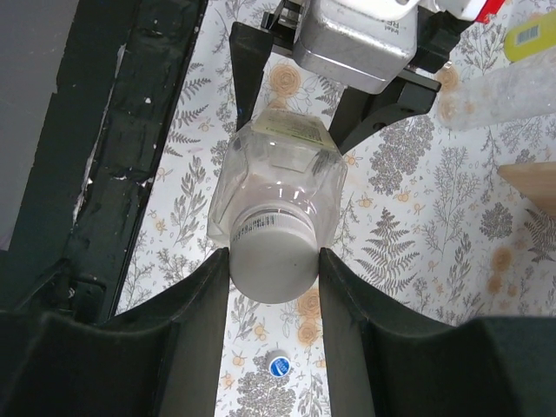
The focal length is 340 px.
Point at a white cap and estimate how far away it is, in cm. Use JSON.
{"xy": [273, 247], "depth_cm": 15.3}
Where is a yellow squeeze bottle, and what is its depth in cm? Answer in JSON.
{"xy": [533, 36], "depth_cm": 45.7}
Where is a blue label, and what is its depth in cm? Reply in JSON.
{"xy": [281, 365], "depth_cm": 43.8}
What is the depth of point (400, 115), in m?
0.205
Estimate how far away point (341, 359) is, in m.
0.097
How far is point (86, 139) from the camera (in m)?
0.376
